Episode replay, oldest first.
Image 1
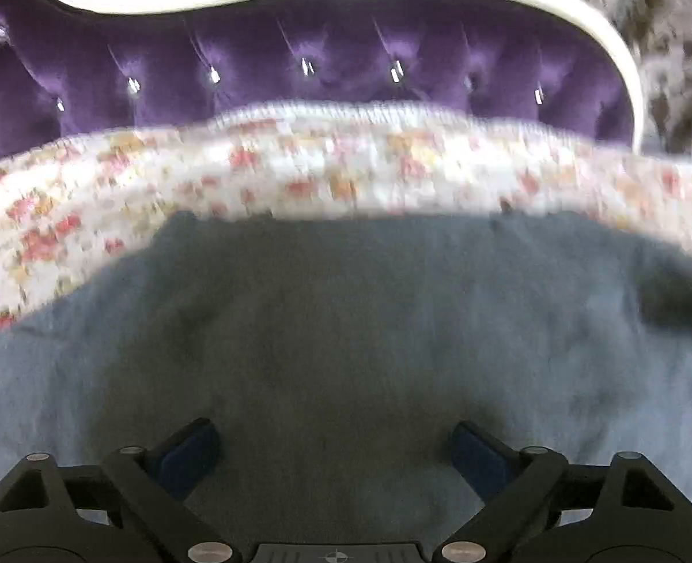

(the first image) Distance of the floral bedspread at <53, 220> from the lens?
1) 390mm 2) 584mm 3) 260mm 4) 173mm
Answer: 3
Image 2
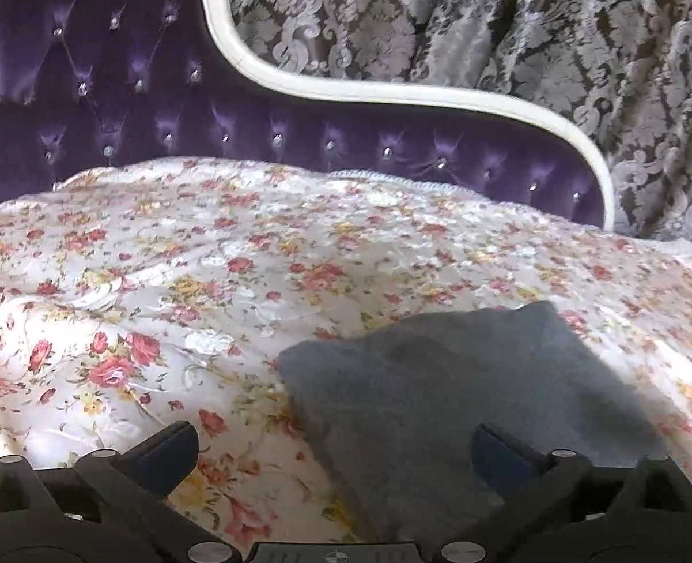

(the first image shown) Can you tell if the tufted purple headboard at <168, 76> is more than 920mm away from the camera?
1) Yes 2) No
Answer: 2
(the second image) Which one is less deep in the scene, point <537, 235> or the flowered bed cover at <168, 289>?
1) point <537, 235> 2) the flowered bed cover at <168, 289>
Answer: 2
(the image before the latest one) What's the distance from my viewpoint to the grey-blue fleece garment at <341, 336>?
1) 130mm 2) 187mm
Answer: 2
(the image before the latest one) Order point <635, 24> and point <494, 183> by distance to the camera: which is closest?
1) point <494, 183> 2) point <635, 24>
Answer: 1
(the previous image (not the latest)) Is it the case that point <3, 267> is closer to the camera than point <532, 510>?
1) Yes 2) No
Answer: 2
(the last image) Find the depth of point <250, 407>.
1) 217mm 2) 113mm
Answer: 1
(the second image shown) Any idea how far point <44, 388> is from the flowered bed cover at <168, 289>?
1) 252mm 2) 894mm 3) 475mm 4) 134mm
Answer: 4
